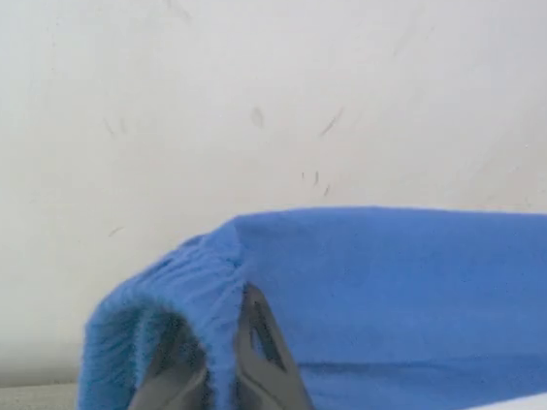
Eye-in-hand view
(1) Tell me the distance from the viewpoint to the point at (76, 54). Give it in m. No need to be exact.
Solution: Approximately 0.29 metres
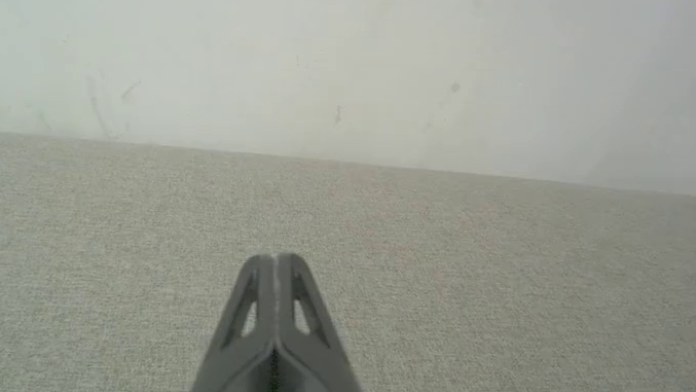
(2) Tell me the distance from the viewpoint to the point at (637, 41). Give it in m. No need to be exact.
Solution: Approximately 0.59 metres
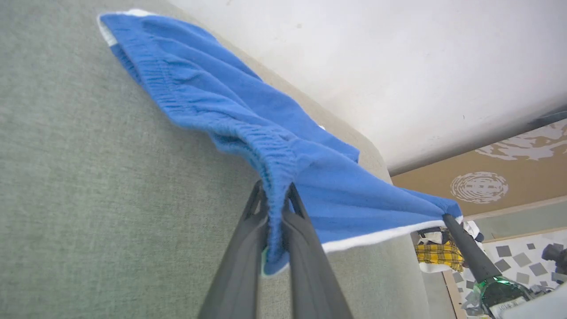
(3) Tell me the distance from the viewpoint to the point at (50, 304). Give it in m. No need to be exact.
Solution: Approximately 0.09 metres
